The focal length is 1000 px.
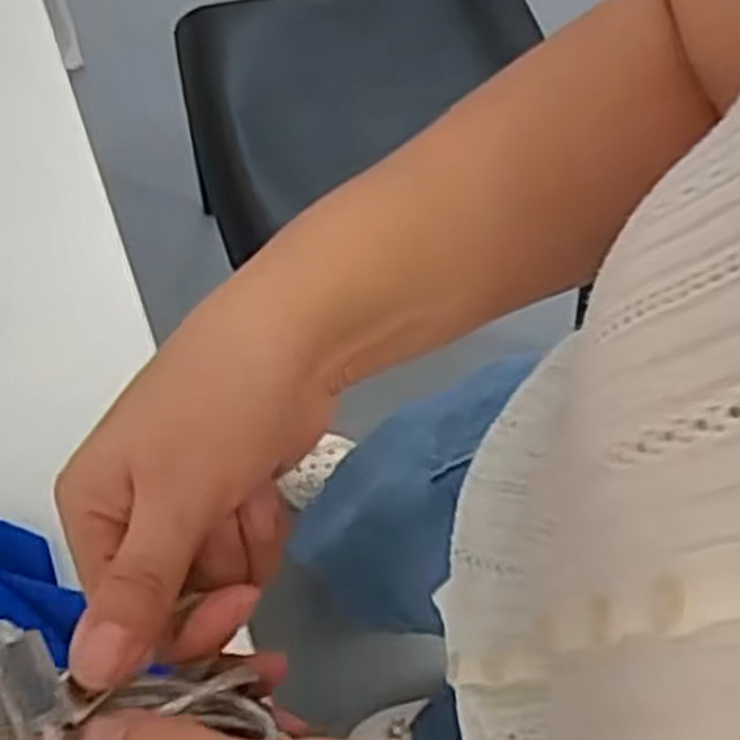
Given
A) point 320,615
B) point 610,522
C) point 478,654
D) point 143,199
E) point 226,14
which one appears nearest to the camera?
point 610,522

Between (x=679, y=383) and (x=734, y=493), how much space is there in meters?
0.028

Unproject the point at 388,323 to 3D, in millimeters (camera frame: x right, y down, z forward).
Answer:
(6, -15, 324)

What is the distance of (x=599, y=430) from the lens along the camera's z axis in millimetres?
263

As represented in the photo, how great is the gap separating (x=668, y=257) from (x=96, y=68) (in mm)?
1514

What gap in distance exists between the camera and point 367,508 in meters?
0.709

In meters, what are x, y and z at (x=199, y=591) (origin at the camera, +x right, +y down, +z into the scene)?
(-0.050, 0.064, 0.296)

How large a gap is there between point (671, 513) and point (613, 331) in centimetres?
4.8

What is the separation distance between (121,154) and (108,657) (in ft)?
4.323

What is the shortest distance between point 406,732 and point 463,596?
2.643 feet

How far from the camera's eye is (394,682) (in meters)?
1.291

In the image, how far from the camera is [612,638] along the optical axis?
26.8cm

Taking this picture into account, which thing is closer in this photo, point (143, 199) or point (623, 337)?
point (623, 337)

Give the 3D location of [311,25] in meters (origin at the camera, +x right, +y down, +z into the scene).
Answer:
(-0.067, -0.394, 1.106)

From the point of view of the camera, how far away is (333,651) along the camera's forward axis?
1.287m

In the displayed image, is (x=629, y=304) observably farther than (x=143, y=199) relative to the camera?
No

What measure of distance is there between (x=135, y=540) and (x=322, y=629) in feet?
3.456

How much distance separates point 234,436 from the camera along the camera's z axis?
0.922 feet

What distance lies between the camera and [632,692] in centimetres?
25.7

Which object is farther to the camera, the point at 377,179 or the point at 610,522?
the point at 377,179

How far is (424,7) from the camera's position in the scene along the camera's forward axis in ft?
3.712

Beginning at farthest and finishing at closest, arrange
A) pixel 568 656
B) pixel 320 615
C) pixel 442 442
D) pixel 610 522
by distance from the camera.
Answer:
1. pixel 320 615
2. pixel 442 442
3. pixel 568 656
4. pixel 610 522

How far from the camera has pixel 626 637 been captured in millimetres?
259
